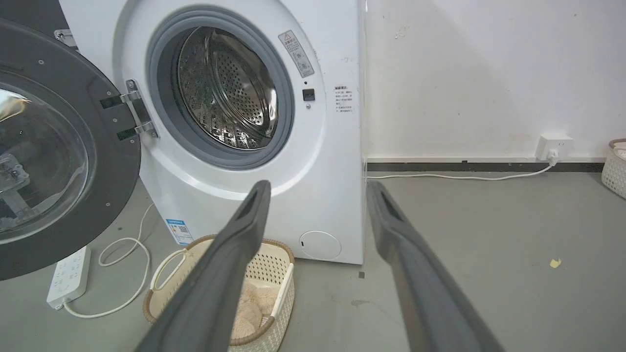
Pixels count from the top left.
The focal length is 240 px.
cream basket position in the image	x=274, y=264
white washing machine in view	yes
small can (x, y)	no small can in this image
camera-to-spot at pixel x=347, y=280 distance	65.8 centimeters
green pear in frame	no
